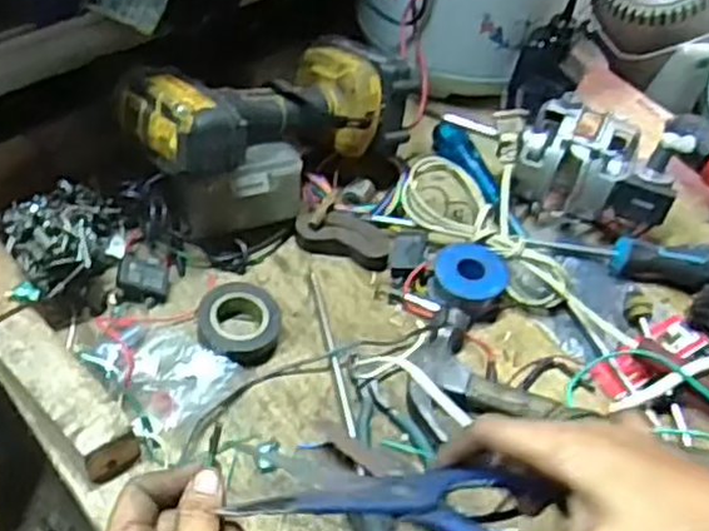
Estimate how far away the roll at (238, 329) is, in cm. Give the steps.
Edge pixels: (196, 324), (281, 324)
Actual size ≈ 6.3 cm
Size in pixels = 281 - 196 = 85 px
Focal length ≈ 810 px
Depth = focal length * actual size / size in pixels = 810 * 6.3 / 85 = 60.0 cm
